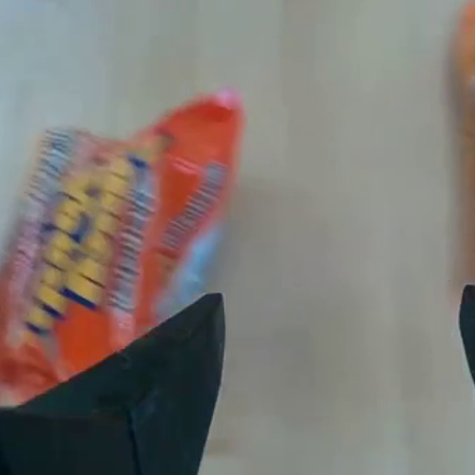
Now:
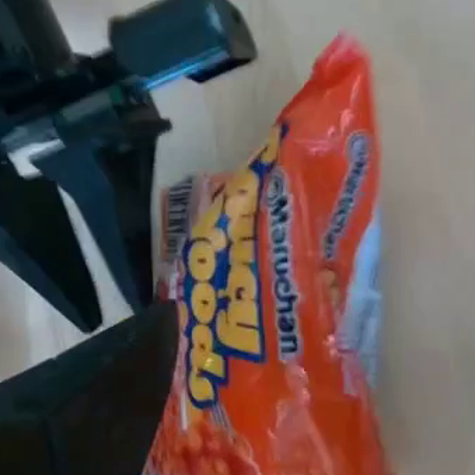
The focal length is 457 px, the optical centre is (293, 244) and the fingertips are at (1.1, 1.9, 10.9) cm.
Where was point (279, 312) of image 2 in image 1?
[118, 278]
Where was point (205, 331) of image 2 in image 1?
[57, 274]
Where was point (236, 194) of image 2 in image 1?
[112, 174]
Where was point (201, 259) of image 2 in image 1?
[66, 213]
